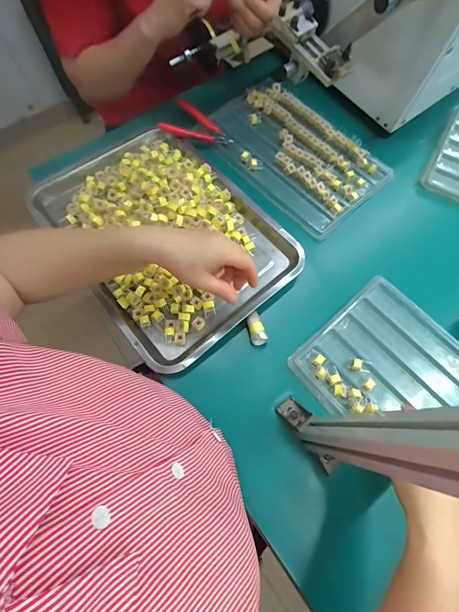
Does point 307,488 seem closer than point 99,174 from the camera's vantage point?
Yes

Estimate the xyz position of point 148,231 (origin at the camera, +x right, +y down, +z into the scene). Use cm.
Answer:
(-8.1, -7.4, 30.5)

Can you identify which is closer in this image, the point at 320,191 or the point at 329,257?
the point at 320,191

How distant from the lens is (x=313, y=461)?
0.391 meters

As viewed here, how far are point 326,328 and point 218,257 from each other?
0.690ft

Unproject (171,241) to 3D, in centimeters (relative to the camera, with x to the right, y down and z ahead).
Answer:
(-5.7, -6.4, 30.5)

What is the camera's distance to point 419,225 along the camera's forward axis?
0.596m

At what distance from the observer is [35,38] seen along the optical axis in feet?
3.328

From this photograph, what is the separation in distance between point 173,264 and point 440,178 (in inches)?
20.64

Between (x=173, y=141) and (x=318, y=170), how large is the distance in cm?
26.2

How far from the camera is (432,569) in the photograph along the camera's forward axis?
24.8 cm

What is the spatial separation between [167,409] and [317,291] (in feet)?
1.605

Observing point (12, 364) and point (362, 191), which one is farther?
point (362, 191)

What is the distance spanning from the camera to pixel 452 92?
59.9 cm

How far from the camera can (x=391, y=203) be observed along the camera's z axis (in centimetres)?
58.1

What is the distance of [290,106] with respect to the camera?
591 mm

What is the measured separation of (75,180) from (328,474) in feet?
1.896

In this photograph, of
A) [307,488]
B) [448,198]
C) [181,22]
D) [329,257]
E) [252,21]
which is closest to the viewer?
[307,488]

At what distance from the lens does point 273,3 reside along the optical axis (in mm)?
462

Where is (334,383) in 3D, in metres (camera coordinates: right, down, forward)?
(0.140, 0.104, 0.411)

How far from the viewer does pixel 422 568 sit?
0.253 meters

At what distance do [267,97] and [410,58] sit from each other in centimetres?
23.2

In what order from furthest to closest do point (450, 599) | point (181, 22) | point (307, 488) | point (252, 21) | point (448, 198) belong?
point (448, 198), point (252, 21), point (181, 22), point (307, 488), point (450, 599)
